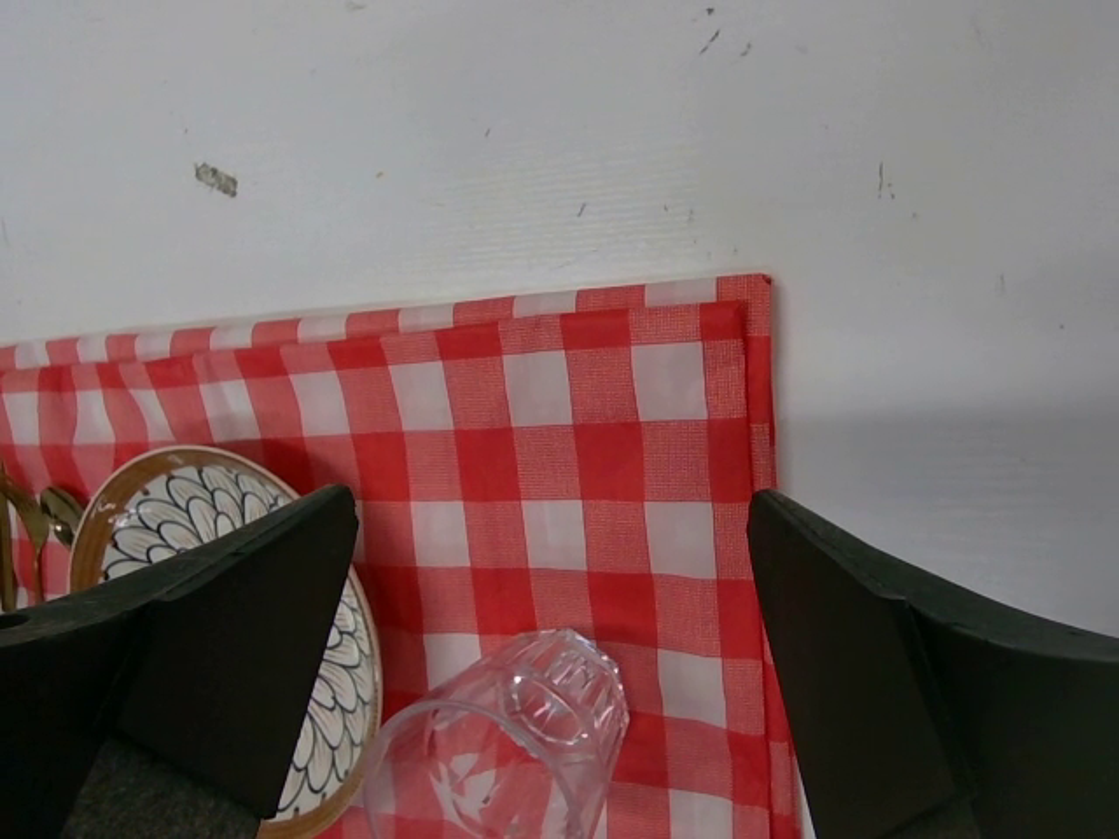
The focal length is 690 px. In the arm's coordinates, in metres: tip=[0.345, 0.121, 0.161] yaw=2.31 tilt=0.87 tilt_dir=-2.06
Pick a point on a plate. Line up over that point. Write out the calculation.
Plate: pixel (180, 497)
Spot straight below the gripper: (687, 441)
Gap right in the picture ≈ -0.266 m
Gap up in the picture ≈ -0.039 m
Picture right, in the arm's axes = (cos(yaw), sin(yaw)) = (cos(2.31), sin(2.31)) = (-0.674, 0.739)
Picture up, in the arm's axes = (-sin(yaw), cos(yaw)) = (-0.739, -0.674)
Move = gap right × picture right + gap up × picture up = -0.266 × (-0.674, 0.739) + (-0.039) × (-0.739, -0.674) = (0.208, -0.170) m
Goal = tip + move = (0.345, 0.121) + (0.208, -0.170) = (0.553, -0.049) m
Distance to move = √(0.208² + (-0.170)²) = 0.269 m
Lined up already (within 0.02 m)? 0.269 ≥ 0.02, so no
